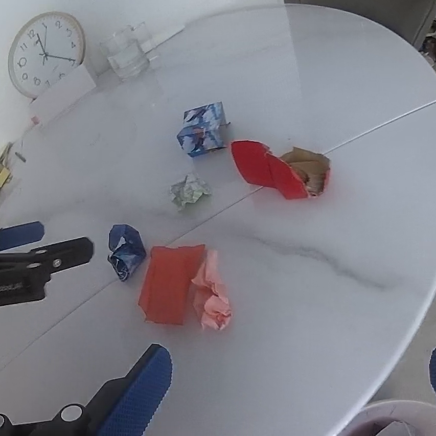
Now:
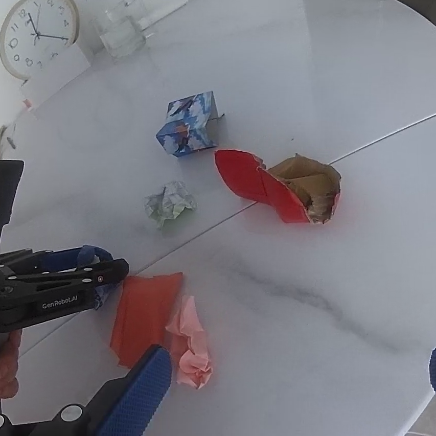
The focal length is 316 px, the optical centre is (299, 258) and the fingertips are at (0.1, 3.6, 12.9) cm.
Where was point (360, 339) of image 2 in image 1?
[354, 281]
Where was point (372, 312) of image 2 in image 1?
[361, 260]
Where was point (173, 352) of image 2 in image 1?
[196, 304]
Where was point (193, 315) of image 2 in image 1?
[216, 269]
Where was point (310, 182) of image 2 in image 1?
[307, 166]
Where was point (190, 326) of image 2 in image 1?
[213, 276]
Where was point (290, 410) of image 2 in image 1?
[299, 343]
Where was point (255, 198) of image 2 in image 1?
[262, 182]
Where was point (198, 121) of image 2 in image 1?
[212, 125]
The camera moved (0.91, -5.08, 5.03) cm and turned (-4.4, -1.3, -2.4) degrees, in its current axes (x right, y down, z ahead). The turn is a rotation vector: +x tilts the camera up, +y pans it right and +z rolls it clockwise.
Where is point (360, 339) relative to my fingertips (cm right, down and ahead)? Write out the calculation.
In image 1: (354, 281)
Lens distortion: small
Without the rotation = (354, 281) rotated by (4.4, 1.3, 2.4) degrees = (361, 259)
Disparity in y = 259 − 339 = -80 px
Pixels from centre = 259 − 258 = 1 px
Depth = (focal length × move down − pixels from centre × move ahead) / disparity = (316 × (-5.08) − 1 × 5.03) / (-80) = (-1605.28 − 5.03) / (-80) = -1610.31 / (-80) = 20.1 cm
Right of the camera ≈ 4.0 cm
Down from the camera ≈ 5.4 cm
From the fingertips = (right, down, depth) − fingertips = (4.0, 5.4, 20.1) − (0.1, 3.6, 12.9) = (3.9, 1.8, 7.2) cm
If I closed now, would that point be between the fingertips? no
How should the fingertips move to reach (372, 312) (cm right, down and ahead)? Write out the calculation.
In image 1: (361, 260)
Lens distortion: small
Without the rotation = (361, 260) rotated by (4.4, 1.3, 2.4) degrees = (369, 238)
Disparity in y = 238 − 312 = -74 px
Pixels from centre = 238 − 258 = -20 px
Depth = (focal length × move down − pixels from centre × move ahead) / disparity = (316 × (-5.08) − (-20) × 5.03) / (-74) = (-1605.28 − (-100.6)) / (-74) = -1504.68 / (-74) = 20.3 cm
Right of the camera = (x − centre x) × depth / focal length = (372 − 299) × 20.3 / 316 = 4.7 cm
Down from the camera = (y − centre y) × depth / focal length = (312 − 258) × 20.3 / 316 = 3.5 cm
From the fingertips = (right, down, depth) − fingertips = (4.7, 3.5, 20.3) − (0.1, 3.6, 12.9) = (4.6, -0.1, 7.4) cm
If I closed now, would that point be between the fingertips? no
